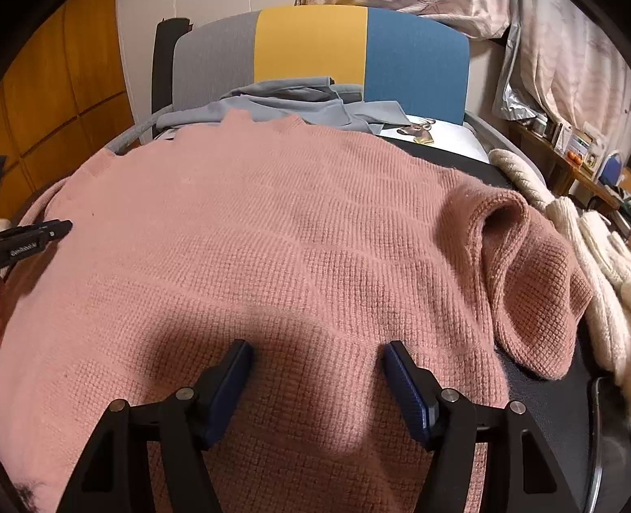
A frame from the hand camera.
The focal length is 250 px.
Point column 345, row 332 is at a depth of 0.12 m.
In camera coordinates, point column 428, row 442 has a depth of 0.06 m.
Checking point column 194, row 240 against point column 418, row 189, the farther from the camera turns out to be point column 418, row 189.
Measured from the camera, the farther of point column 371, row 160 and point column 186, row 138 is point column 186, row 138.
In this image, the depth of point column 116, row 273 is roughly 0.13 m.
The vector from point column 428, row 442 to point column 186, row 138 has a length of 0.40 m.
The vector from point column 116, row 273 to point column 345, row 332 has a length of 0.16 m.
